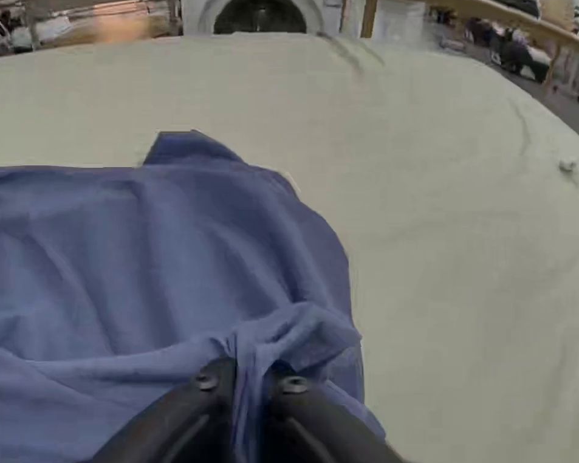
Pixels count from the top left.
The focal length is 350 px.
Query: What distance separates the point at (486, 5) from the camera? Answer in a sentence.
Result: The point at (486, 5) is at a depth of 100 centimeters.
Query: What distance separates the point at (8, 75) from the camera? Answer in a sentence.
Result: The point at (8, 75) is at a depth of 54 centimeters.
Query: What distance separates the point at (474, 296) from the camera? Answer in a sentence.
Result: The point at (474, 296) is at a depth of 23 centimeters.
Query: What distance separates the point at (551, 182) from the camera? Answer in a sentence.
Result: The point at (551, 182) is at a depth of 37 centimeters.
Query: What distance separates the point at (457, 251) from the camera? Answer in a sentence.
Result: The point at (457, 251) is at a depth of 26 centimeters.
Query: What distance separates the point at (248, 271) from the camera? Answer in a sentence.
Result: The point at (248, 271) is at a depth of 18 centimeters.
